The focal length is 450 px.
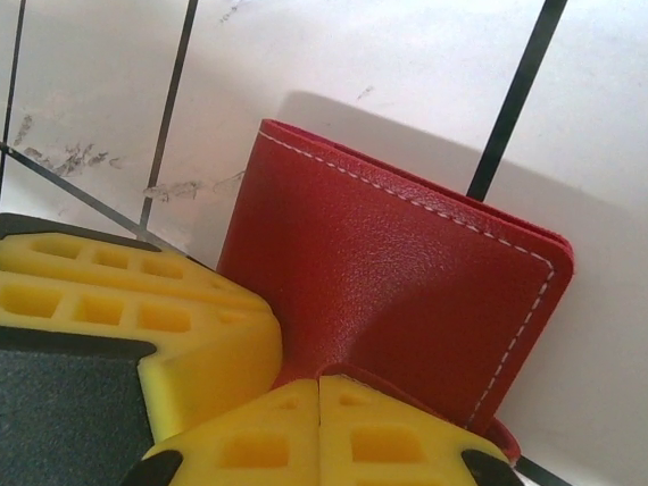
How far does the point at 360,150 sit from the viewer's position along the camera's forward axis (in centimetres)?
11.3

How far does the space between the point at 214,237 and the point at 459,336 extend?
0.269 ft

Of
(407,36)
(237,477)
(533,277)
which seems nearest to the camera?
(237,477)

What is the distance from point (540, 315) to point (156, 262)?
8.7 centimetres

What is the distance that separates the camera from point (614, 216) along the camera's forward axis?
0.088m

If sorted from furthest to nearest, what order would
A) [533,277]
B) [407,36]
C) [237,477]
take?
[407,36] → [533,277] → [237,477]

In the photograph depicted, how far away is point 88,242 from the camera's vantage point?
0.357 ft

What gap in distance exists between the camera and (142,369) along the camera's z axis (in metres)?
0.072

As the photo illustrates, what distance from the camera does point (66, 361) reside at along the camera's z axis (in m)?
0.067

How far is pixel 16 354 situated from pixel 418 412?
0.206 feet

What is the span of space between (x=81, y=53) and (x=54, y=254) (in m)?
0.102

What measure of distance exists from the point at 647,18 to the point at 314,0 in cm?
7.4

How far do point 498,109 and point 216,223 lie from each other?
0.281ft

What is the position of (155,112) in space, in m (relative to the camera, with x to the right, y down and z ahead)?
(-0.057, -0.044, 0.149)

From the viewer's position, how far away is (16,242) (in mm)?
96

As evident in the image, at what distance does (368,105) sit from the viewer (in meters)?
0.111

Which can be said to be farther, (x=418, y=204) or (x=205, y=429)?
(x=418, y=204)

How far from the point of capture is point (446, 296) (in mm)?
89

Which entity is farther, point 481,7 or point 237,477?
point 481,7

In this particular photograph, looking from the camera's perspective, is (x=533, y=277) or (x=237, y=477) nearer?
(x=237, y=477)

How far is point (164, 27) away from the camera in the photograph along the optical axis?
144 millimetres

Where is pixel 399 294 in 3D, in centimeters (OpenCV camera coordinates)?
(1.6, 1.1, 9.4)

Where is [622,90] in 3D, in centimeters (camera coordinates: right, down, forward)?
(5.7, -2.9, 8.6)
